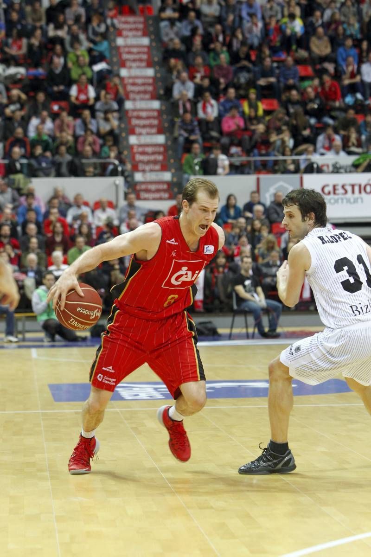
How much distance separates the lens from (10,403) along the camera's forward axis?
26.2 feet

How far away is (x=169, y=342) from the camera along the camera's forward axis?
5.23m

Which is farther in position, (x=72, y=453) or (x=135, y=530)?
(x=72, y=453)

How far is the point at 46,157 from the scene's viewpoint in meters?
17.5

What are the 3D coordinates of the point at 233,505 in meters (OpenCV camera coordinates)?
(0.27, 1.26, 4.47)

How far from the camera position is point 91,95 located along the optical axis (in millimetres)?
19406

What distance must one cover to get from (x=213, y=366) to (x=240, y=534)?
22.5ft

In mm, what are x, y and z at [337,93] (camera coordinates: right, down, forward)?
(3890, -4727, 20641)

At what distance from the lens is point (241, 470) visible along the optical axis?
521cm

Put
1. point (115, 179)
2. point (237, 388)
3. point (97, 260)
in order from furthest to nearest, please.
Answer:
point (115, 179)
point (237, 388)
point (97, 260)

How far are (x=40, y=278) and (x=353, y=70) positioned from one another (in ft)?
36.3

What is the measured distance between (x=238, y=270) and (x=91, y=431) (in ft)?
33.8

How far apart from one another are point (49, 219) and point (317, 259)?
38.8 feet

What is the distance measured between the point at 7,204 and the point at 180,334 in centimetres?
1139

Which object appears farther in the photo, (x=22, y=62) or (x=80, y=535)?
(x=22, y=62)

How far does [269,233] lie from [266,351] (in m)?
4.95

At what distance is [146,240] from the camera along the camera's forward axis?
16.3 ft

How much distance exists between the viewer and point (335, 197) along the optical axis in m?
17.7

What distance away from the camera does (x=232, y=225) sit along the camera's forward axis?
1683 cm

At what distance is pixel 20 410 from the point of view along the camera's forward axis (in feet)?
24.9

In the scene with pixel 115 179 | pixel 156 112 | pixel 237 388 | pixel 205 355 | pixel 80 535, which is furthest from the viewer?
pixel 156 112

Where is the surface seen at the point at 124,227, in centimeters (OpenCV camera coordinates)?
(-122, -103, 1630)

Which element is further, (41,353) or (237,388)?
(41,353)
